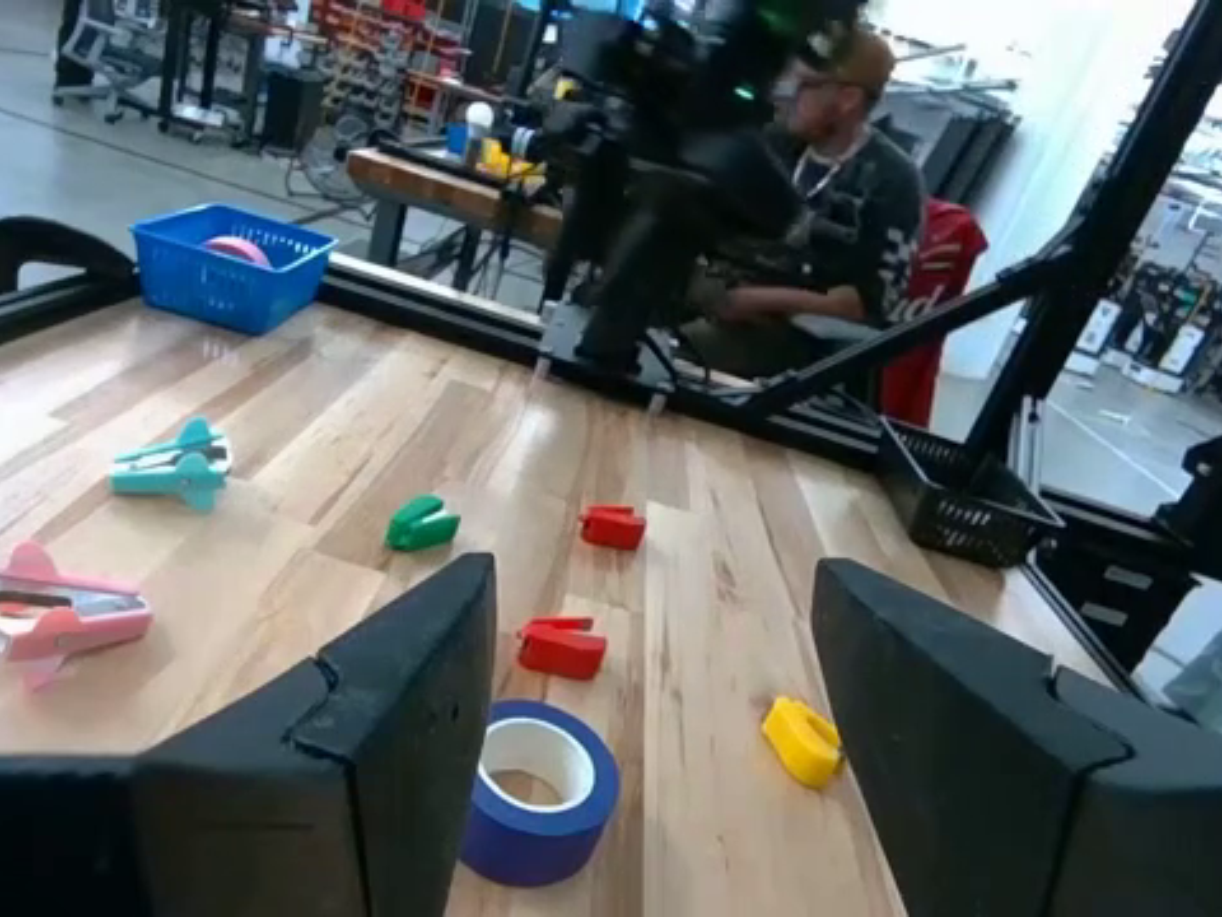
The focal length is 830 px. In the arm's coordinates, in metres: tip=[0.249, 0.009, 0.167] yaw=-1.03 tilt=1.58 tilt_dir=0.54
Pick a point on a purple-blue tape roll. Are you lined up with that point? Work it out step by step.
Purple-blue tape roll: at (528, 841)
Spot straight below the gripper: below the picture
Gap right in the picture ≈ 0.014 m
Gap up in the picture ≈ 0.119 m
Picture right, in the arm's axes = (cos(yaw), sin(yaw)) = (cos(-1.03), sin(-1.03)) = (0.515, -0.857)
Picture up, in the arm's axes = (-sin(yaw), cos(yaw)) = (0.857, 0.515)
Move = gap right × picture right + gap up × picture up = 0.014 × (0.515, -0.857) + 0.119 × (0.857, 0.515) = (0.109, 0.049) m
New position = tip + move = (0.249, 0.009) + (0.109, 0.049) = (0.358, 0.058) m
Distance to move = √(0.109² + 0.049²) = 0.120 m
Lined up (within 0.02 m)? 0.120 ≥ 0.02, so no
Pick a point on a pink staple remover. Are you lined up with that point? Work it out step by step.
Pink staple remover: at (59, 615)
Spot straight below the gripper: below the picture
Gap right in the picture ≈ -0.172 m
Gap up in the picture ≈ 0.171 m
Picture right, in the arm's axes = (cos(yaw), sin(yaw)) = (cos(-1.03), sin(-1.03)) = (0.515, -0.857)
Picture up, in the arm's axes = (-sin(yaw), cos(yaw)) = (0.857, 0.515)
Move = gap right × picture right + gap up × picture up = -0.172 × (0.515, -0.857) + 0.171 × (0.857, 0.515) = (0.058, 0.235) m
New position = tip + move = (0.249, 0.009) + (0.058, 0.235) = (0.307, 0.244) m
Distance to move = √(0.058² + 0.235²) = 0.242 m
Lined up (within 0.02 m)? 0.242 ≥ 0.02, so no
